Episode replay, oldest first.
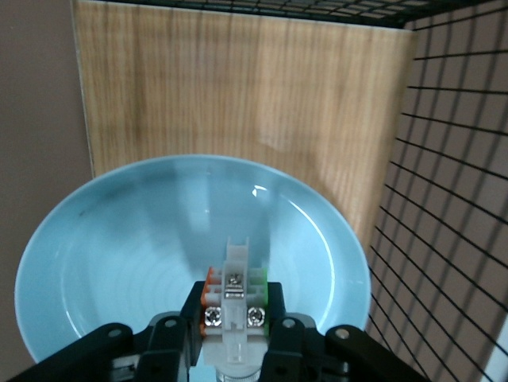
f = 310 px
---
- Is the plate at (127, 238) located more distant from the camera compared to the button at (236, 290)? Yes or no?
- yes
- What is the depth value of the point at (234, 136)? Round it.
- approx. 15 centimeters
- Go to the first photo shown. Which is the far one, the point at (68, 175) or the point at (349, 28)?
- the point at (68, 175)
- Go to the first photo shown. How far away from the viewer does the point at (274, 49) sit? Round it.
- approx. 14 centimeters
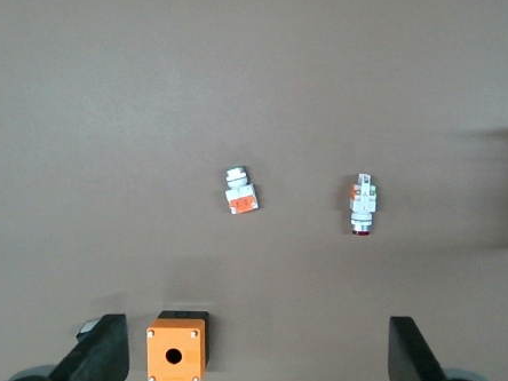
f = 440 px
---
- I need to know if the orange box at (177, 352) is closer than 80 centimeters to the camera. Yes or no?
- yes
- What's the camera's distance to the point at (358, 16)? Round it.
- approx. 60 centimeters
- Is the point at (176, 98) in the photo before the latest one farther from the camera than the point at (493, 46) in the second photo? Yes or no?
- no
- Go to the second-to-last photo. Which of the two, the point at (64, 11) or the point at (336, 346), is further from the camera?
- the point at (64, 11)
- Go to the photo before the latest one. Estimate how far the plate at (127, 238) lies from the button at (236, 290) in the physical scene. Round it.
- approx. 7 centimeters
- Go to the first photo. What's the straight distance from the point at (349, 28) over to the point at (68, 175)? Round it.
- approx. 29 centimeters
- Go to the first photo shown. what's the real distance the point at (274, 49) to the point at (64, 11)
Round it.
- approx. 22 centimeters
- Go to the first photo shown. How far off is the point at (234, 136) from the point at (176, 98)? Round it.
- approx. 3 centimeters
